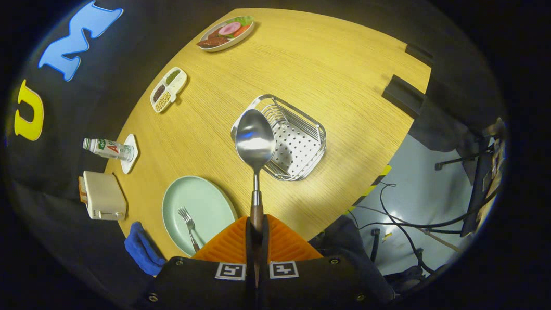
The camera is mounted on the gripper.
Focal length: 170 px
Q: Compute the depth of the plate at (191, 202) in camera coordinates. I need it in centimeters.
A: 29.6 centimeters from the camera.
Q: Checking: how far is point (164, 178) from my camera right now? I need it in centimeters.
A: It's 35.1 centimeters away.
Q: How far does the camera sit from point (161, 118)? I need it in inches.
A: Close to 16.4 inches.
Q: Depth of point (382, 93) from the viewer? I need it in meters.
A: Somewhere near 0.216 meters.
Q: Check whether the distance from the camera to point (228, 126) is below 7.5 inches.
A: nope
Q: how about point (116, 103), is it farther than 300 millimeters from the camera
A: yep
